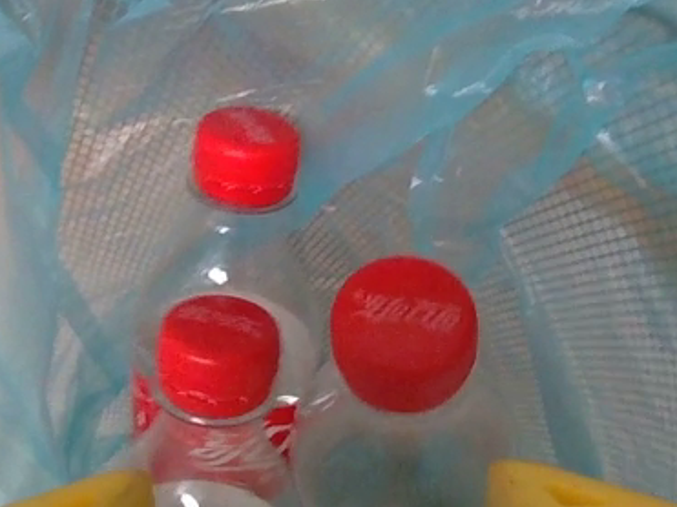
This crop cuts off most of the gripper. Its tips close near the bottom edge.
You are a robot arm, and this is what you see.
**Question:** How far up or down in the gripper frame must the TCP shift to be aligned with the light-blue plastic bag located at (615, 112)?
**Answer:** Up by 2.9 cm.

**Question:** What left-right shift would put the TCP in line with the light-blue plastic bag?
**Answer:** Right by 6.3 cm.

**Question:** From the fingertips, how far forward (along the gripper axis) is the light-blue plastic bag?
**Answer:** 7.6 cm.

